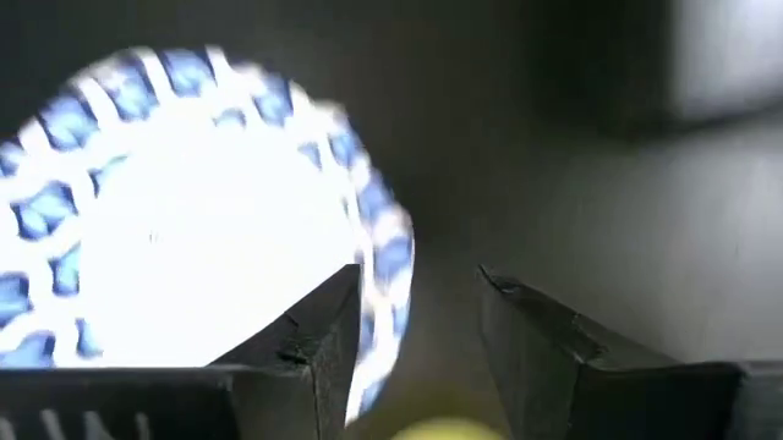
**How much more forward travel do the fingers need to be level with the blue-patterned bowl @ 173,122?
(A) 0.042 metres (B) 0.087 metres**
B

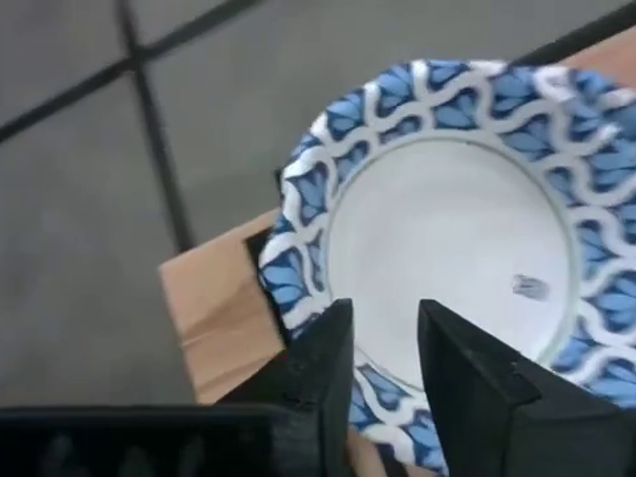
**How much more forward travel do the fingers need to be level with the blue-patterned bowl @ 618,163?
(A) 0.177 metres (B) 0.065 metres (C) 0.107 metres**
C

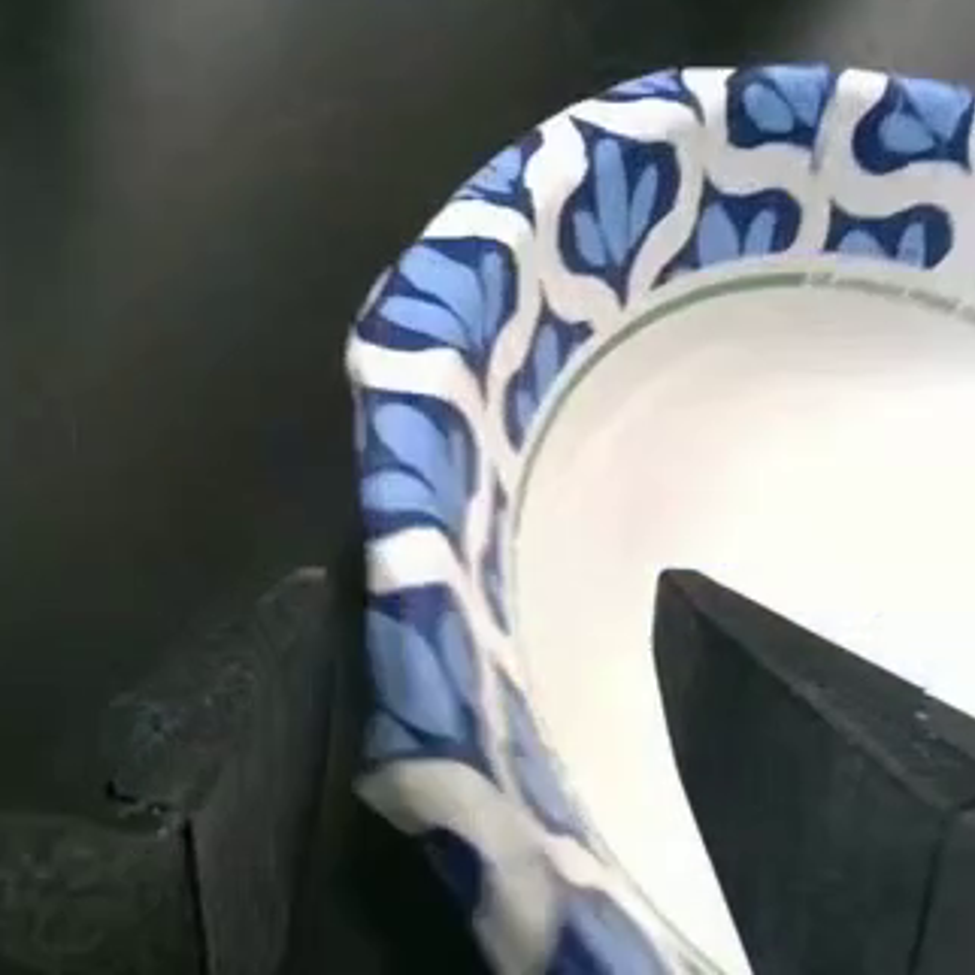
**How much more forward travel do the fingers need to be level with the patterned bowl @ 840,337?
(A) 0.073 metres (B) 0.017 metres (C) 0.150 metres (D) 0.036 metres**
A

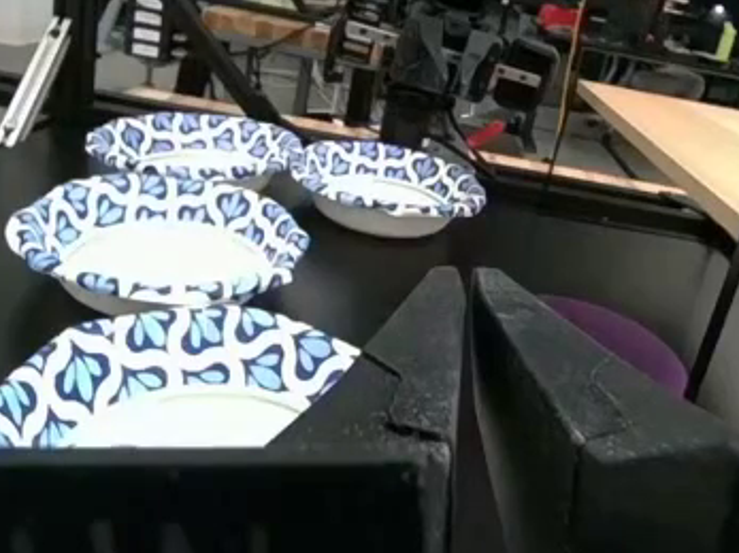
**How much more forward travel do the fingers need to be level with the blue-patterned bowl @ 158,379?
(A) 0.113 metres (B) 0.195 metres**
B

